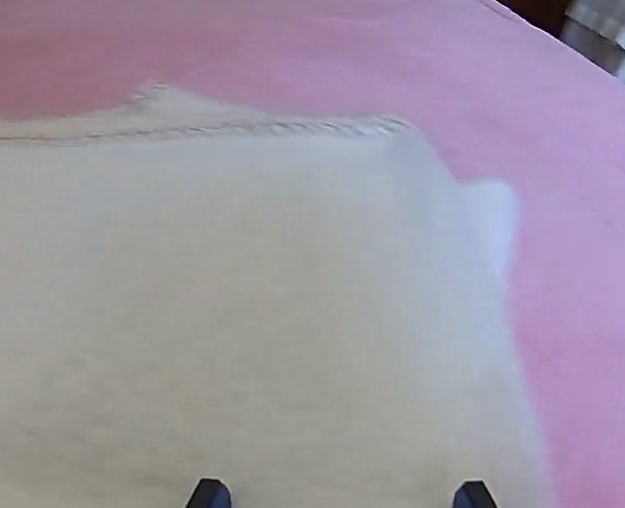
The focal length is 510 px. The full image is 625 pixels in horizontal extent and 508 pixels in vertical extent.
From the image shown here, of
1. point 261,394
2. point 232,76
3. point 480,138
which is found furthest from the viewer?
point 232,76

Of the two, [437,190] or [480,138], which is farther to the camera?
[480,138]

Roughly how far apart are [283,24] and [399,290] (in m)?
0.494

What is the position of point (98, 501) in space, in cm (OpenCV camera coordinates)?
(-5.9, 6.3, 11.4)

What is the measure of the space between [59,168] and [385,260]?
0.569 feet

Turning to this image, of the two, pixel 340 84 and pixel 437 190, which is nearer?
pixel 437 190

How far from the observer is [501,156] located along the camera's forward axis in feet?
1.052

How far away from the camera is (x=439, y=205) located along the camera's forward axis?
23.1cm

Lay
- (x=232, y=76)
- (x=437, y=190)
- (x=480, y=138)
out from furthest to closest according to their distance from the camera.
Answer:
(x=232, y=76) → (x=480, y=138) → (x=437, y=190)

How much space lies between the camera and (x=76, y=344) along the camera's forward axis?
0.503 feet

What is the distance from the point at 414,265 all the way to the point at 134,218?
0.391 ft

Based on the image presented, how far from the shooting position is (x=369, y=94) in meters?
0.383

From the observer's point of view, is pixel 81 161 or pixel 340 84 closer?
pixel 81 161

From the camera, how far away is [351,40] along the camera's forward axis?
52.1 cm

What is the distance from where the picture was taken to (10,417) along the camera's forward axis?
0.130 m

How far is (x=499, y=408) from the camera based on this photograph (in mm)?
149

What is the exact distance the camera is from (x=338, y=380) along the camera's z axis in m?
0.152

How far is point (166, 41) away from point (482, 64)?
0.340 metres

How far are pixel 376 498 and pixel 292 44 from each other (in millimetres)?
468

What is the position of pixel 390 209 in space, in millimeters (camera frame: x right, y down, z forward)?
(35, -21, 224)

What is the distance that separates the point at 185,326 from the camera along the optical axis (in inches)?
6.41

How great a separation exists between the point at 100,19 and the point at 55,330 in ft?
2.054

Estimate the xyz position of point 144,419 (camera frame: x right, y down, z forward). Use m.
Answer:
(-0.050, 0.046, 0.135)
